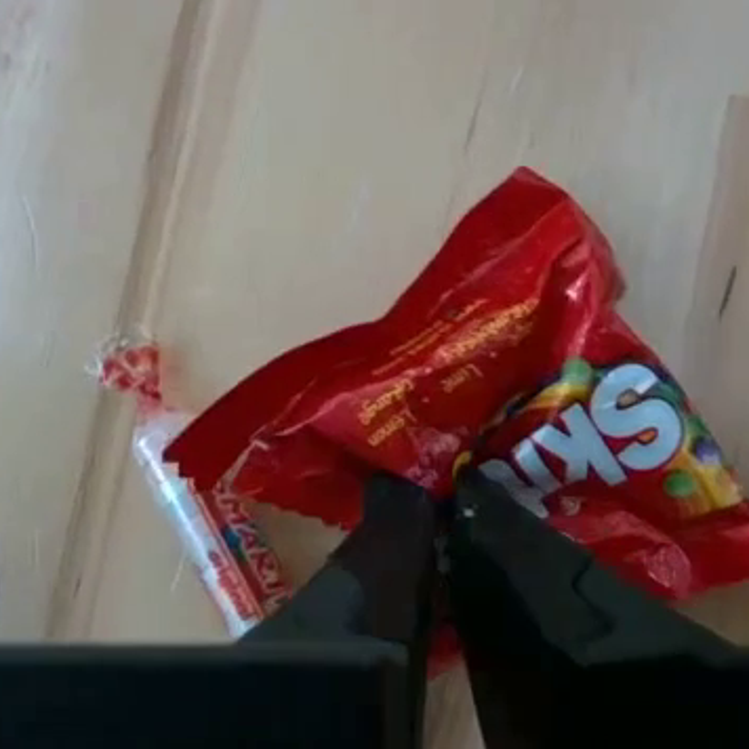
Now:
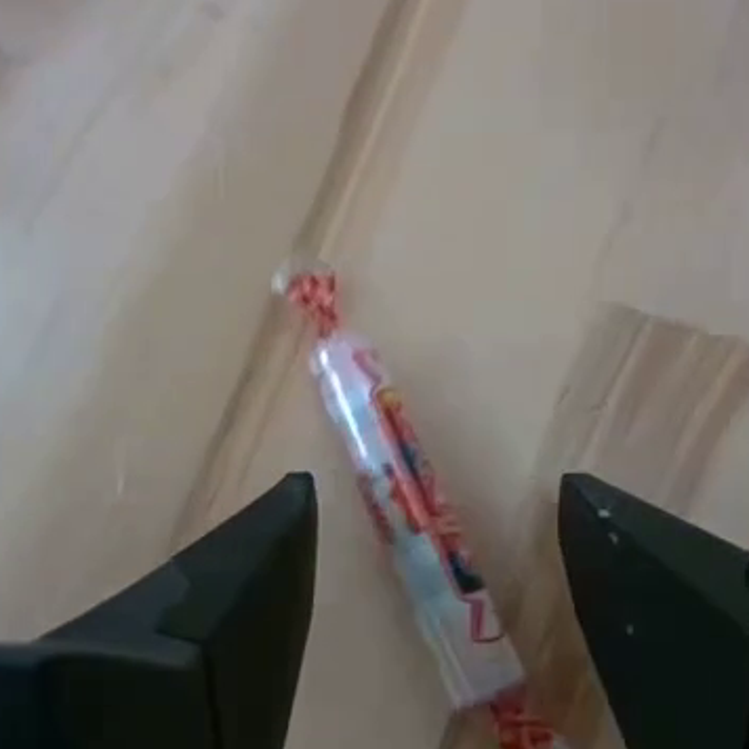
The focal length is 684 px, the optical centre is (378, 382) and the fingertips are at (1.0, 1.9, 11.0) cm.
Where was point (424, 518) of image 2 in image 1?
[253, 602]
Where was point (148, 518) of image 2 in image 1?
[22, 613]
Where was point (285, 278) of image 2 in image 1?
[102, 363]
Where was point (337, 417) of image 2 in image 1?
[164, 504]
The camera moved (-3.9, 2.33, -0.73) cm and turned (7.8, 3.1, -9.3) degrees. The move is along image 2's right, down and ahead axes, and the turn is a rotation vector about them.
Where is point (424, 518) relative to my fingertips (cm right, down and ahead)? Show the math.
In image 1: (253, 602)
Lens distortion: small
Corrected for the turn = (253, 602) rotated by (-7.8, -3.1, 9.3) degrees = (162, 685)
Disparity in x = 162 - 424 = -262 px
Pixels from centre = 162 - 378 = -216 px
Depth = (focal length · move right - pixels from centre · move ahead) / disparity = (684 · (-3.9) - (-216) · (-0.73)) / (-262) = (-2667.6 - 157.68) / (-262) = -2825.28 / (-262) = 10.8 cm
Right of the camera = (x - centre x) · depth / focal length = (424 - 378) · 10.8 / 684 = 0.7 cm
Down from the camera = (y - centre y) · depth / focal length = (518 - 382) · 10.8 / 684 = 2.1 cm
From the fingertips = (right, down, depth) - fingertips = (0.7, 2.1, 10.8) - (1.0, 1.9, 11.0) = (-0.3, 0.2, -0.2) cm
Between the fingers? yes
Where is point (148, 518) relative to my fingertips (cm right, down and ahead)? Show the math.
In image 1: (22, 613)
Lens distortion: small
Corrected for the turn = (22, 613) rotated by (-7.8, -3.1, 9.3) degrees = (-91, 661)
Disparity in x = -91 - 148 = -239 px
Pixels from centre = -91 - 378 = -469 px
Depth = (focal length · move right - pixels from centre · move ahead) / disparity = (684 · (-3.9) - (-469) · (-0.73)) / (-239) = (-2667.6 - 342.37) / (-239) = -3009.97 / (-239) = 12.6 cm
Right of the camera = (x - centre x) · depth / focal length = (148 - 378) · 12.6 / 684 = -4.2 cm
Down from the camera = (y - centre y) · depth / focal length = (518 - 382) · 12.6 / 684 = 2.5 cm
From the fingertips = (right, down, depth) - fingertips = (-4.2, 2.5, 12.6) - (1.0, 1.9, 11.0) = (-5.2, 0.6, 1.6) cm
Between the fingers? no
